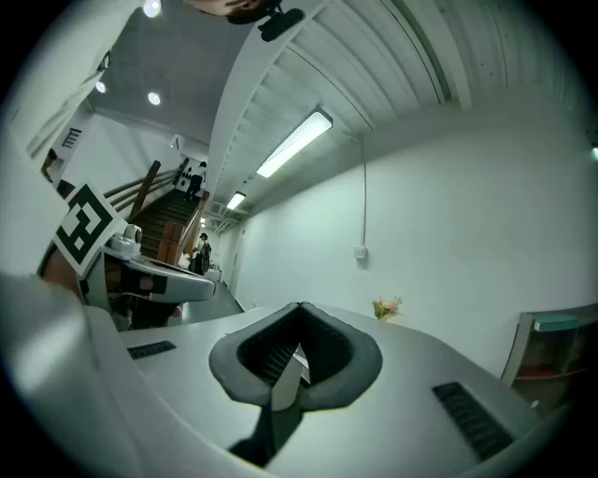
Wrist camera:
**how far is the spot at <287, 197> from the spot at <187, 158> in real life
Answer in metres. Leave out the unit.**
5.237

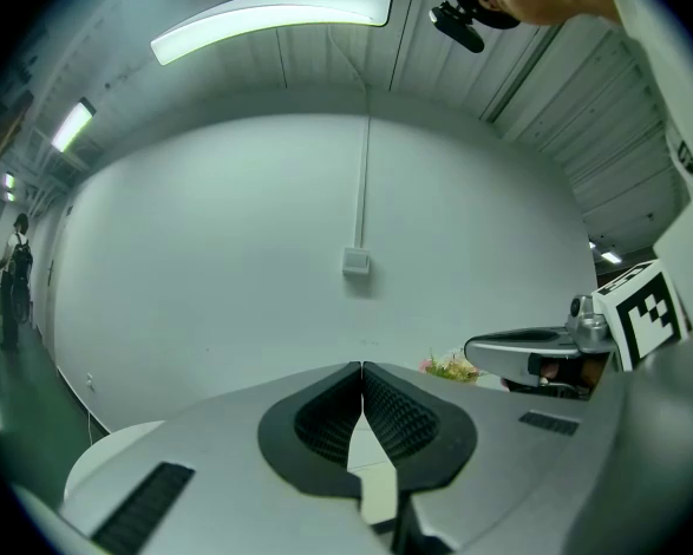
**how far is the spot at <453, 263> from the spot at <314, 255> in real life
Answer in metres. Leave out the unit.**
0.525

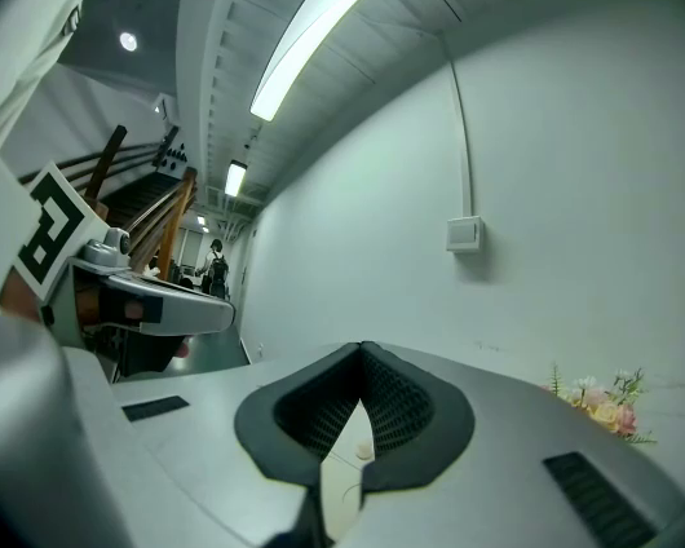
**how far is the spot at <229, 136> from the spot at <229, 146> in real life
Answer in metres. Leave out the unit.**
0.253

